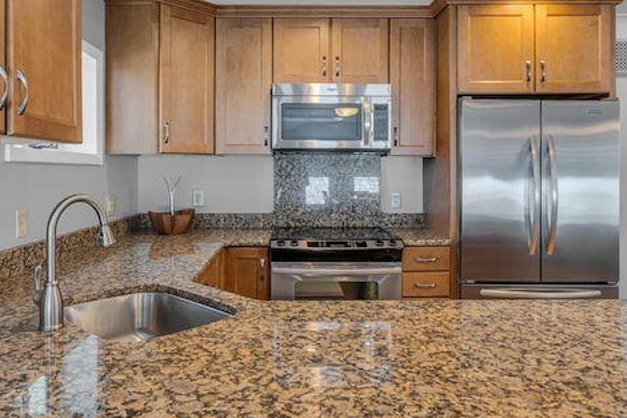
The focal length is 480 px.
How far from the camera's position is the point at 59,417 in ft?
2.39

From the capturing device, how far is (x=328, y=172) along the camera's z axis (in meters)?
3.43

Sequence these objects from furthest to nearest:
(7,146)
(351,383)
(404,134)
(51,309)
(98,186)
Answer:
(404,134) → (98,186) → (7,146) → (51,309) → (351,383)

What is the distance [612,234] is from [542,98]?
88 centimetres

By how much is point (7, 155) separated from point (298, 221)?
2028 mm

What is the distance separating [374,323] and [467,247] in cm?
177

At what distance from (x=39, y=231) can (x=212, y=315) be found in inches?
38.9

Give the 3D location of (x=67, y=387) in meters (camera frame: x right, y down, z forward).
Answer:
(-0.42, 0.31, 0.82)

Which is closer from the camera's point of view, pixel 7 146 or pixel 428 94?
pixel 7 146

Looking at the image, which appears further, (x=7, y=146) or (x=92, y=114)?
(x=92, y=114)

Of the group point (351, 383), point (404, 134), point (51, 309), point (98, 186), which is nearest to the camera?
point (351, 383)

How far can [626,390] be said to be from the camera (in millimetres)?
847

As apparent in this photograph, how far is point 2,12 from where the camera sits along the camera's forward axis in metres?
1.08

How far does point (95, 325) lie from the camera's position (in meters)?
1.55

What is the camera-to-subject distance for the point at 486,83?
2.84 metres

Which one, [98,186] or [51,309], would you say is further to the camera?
[98,186]

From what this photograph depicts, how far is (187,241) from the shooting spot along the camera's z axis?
2804mm

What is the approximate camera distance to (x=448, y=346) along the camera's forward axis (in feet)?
3.45

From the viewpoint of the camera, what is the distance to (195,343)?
104cm

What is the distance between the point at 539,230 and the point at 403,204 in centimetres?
96

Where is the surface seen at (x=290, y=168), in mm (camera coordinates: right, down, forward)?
(-169, -291, 3418)

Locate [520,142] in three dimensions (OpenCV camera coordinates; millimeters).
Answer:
(1174, -382, 2736)

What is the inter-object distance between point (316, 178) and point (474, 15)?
1.45 metres
